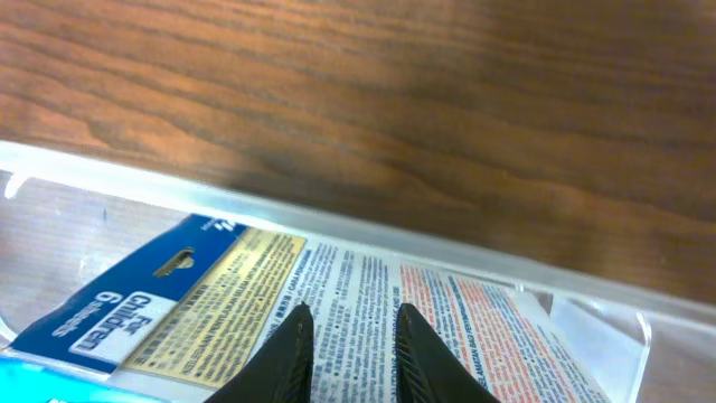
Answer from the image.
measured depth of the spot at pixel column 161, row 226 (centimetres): 19.3
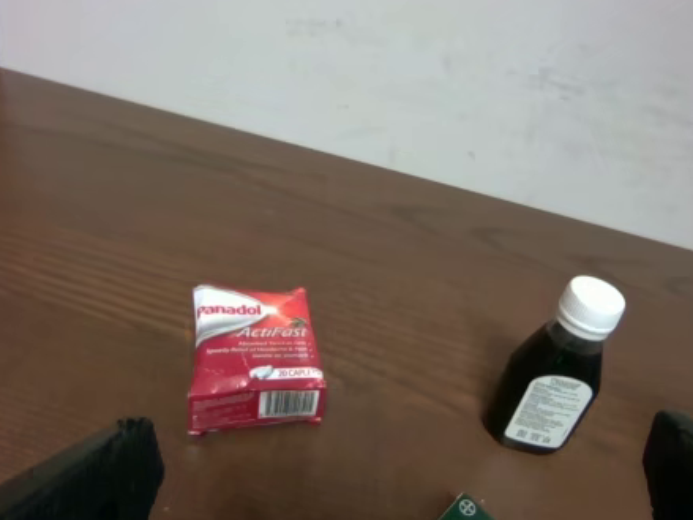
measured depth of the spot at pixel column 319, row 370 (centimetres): 28.3
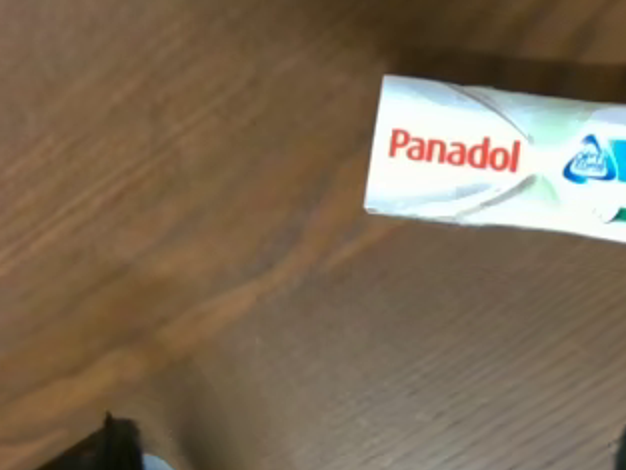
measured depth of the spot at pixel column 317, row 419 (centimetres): 27.4
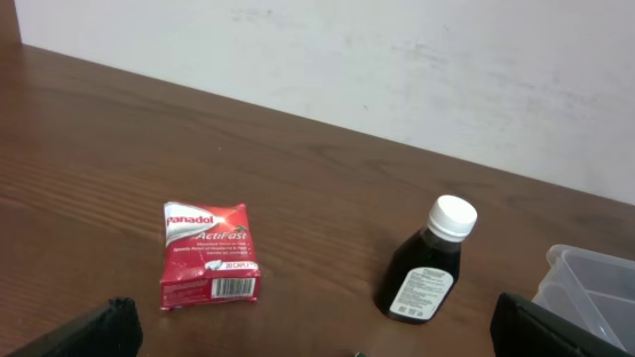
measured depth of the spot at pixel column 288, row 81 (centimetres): 59.3
